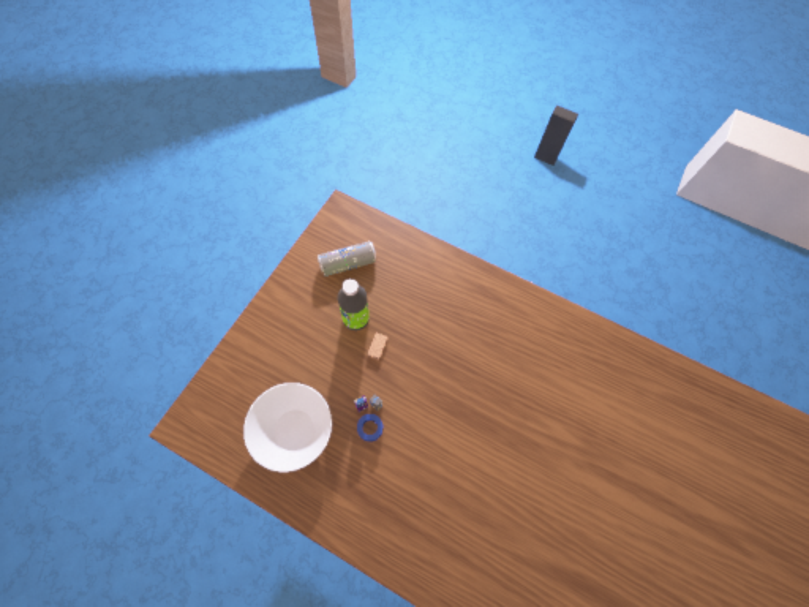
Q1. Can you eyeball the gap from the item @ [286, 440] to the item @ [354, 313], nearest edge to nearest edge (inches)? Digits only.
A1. 6

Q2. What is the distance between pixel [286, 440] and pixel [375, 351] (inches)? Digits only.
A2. 10

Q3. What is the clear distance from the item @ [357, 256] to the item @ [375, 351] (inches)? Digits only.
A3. 7

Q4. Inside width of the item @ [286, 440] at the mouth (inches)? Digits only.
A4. 7

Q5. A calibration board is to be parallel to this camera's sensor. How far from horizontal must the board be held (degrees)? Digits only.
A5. 24

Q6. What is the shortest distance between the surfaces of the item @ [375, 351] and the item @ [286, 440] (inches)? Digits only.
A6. 6

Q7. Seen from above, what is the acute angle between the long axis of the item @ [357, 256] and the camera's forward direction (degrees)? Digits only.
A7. 68

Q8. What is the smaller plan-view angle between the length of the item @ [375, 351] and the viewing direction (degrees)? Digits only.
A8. 16

